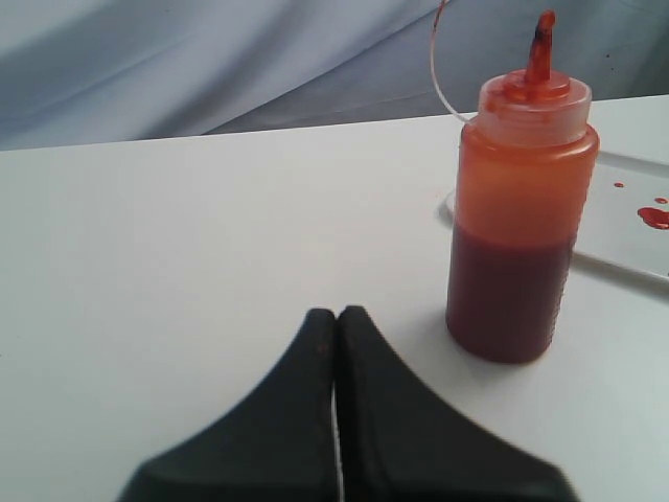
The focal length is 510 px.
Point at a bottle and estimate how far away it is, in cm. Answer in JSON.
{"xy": [520, 224], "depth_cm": 28.6}
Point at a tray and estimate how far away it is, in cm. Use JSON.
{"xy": [627, 241], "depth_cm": 45.1}
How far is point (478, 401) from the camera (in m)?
0.321
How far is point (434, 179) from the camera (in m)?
0.554
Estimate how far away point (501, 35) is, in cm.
123.3
